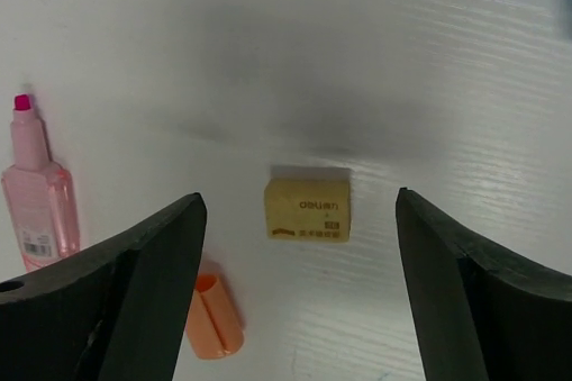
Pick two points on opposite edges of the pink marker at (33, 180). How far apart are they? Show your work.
True size ~ 2.8 cm
Edges: (3, 189), (66, 172)
Apparent size = sqrt((66 - 3)**2 + (189 - 172)**2) = 65 px
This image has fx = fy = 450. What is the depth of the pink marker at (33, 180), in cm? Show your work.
Distance from the camera = focal length * true size / apparent size = 450 * 2.8 / 65 = 19.4 cm
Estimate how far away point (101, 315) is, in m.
0.078
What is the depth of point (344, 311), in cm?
20.3
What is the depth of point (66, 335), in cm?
6.7
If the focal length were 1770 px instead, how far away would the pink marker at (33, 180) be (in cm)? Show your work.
Distance from the camera = focal length * true size / apparent size = 1770 * 2.8 / 65 = 76.2 cm
